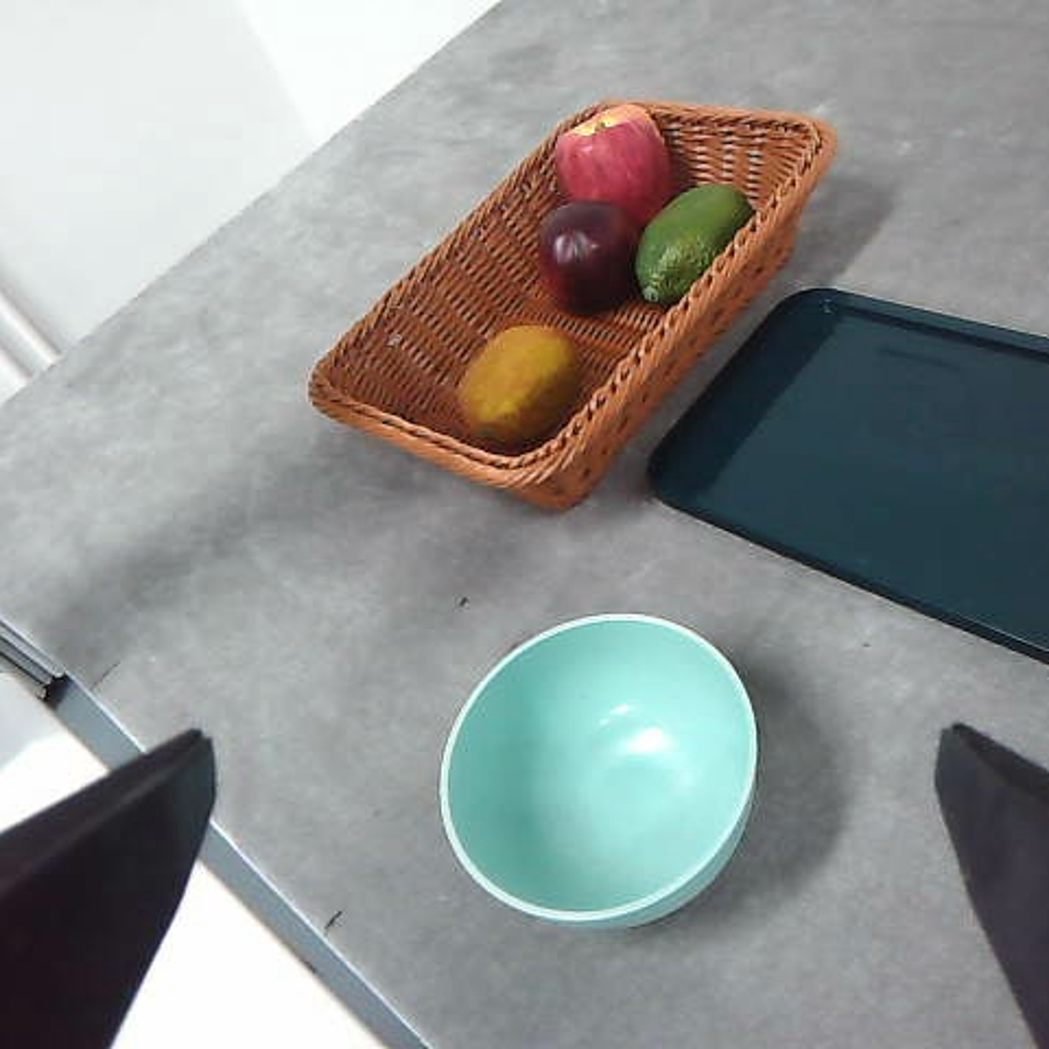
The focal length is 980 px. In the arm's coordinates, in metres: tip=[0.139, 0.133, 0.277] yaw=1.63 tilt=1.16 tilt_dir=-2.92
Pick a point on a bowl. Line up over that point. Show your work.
Bowl: pixel (602, 765)
Going straight down, the gripper lands: below the image
Gap right in the image ≈ -0.077 m
Gap up in the image ≈ 0.146 m
Image right, in the arm's axes = (cos(yaw), sin(yaw)) = (cos(1.63), sin(1.63)) = (-0.059, 0.998)
Image up, in the arm's axes = (-sin(yaw), cos(yaw)) = (-0.998, -0.059)
Move = gap right · image right + gap up · image up = -0.077 · (-0.059, 0.998) + 0.146 · (-0.998, -0.059) = (-0.141, -0.085) m
Target = tip + move = (0.139, 0.133) + (-0.141, -0.085) = (-0.002, 0.048) m
Distance to move = √((-0.141)² + (-0.085)²) = 0.165 m
Lined up already (within 0.02 m)? 0.165 ≥ 0.02, so no
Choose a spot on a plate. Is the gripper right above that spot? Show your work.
Plate: pixel (973, 479)
Going straight down, the gripper lands: below the image
Gap right in the image ≈ 0.101 m
Gap up in the image ≈ 0.258 m
Image right, in the arm's axes = (cos(yaw), sin(yaw)) = (cos(1.63), sin(1.63)) = (-0.059, 0.998)
Image up, in the arm's axes = (-sin(yaw), cos(yaw)) = (-0.998, -0.059)
Move = gap right · image right + gap up · image up = 0.101 · (-0.059, 0.998) + 0.258 · (-0.998, -0.059) = (-0.263, 0.086) m
Target = tip + move = (0.139, 0.133) + (-0.263, 0.086) = (-0.124, 0.219) m
Distance to move = √((-0.263)² + 0.086²) = 0.277 m
Lined up (within 0.02 m)? 0.277 ≥ 0.02, so no
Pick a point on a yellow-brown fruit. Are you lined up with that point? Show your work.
Yellow-brown fruit: pixel (521, 383)
Going straight down, the gripper lands: below the image
Gap right in the image ≈ -0.099 m
Gap up in the image ≈ 0.339 m
Image right, in the arm's axes = (cos(yaw), sin(yaw)) = (cos(1.63), sin(1.63)) = (-0.059, 0.998)
Image up, in the arm's axes = (-sin(yaw), cos(yaw)) = (-0.998, -0.059)
Move = gap right · image right + gap up · image up = -0.099 · (-0.059, 0.998) + 0.339 · (-0.998, -0.059) = (-0.332, -0.119) m
Target = tip + move = (0.139, 0.133) + (-0.332, -0.119) = (-0.193, 0.014) m
Distance to move = √((-0.332)² + (-0.119)²) = 0.353 m
Lined up (within 0.02 m)? 0.353 ≥ 0.02, so no
